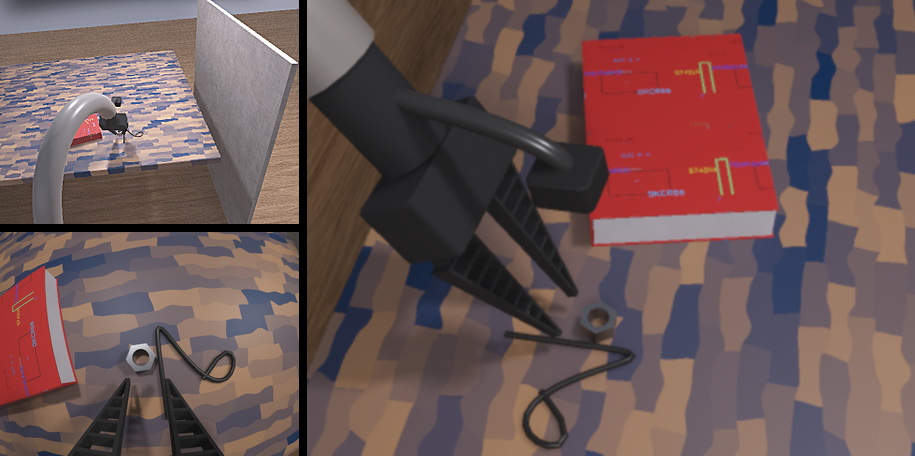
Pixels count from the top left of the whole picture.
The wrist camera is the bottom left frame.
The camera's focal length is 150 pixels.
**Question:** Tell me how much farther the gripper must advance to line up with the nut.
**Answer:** 19 millimeters

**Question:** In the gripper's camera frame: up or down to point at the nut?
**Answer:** up

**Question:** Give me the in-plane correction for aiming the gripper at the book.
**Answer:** 120 millimeters to the left; 40 millimeters up

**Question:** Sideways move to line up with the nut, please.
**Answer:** 14 millimeters to the left

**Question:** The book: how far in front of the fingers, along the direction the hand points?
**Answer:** 6 millimeters

